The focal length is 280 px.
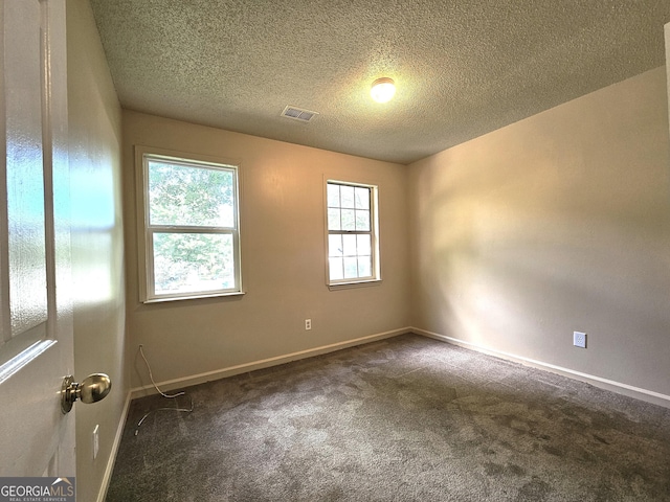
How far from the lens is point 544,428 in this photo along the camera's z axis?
1.88 metres

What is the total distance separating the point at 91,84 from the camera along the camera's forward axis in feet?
4.78

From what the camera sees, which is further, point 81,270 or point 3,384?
point 81,270

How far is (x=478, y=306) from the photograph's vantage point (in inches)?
130

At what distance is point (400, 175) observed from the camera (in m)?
4.17

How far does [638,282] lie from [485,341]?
147 cm

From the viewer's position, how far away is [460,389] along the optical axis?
2.44 meters

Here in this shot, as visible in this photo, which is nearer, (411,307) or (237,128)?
(237,128)

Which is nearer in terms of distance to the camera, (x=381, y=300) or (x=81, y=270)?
(x=81, y=270)

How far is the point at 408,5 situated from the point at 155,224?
100 inches

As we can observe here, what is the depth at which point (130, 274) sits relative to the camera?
2.42 metres

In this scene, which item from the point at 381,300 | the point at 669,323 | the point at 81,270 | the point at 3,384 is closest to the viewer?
the point at 3,384

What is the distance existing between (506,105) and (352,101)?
1418mm

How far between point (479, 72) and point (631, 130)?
1308 millimetres

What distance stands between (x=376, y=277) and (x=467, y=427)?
87.5 inches

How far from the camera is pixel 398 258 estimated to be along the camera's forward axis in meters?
4.13

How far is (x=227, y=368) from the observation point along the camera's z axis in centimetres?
280

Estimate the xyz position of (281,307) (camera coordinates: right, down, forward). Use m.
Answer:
(-0.61, 0.64, 3.14)

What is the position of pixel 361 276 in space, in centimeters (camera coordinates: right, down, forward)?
(37, 36, 387)

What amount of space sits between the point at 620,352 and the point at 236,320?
3.40m

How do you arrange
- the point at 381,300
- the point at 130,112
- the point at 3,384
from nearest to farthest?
the point at 3,384 < the point at 130,112 < the point at 381,300

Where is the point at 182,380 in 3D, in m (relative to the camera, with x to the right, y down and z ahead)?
(-1.41, 1.19, 2.58)

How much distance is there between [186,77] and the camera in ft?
6.68
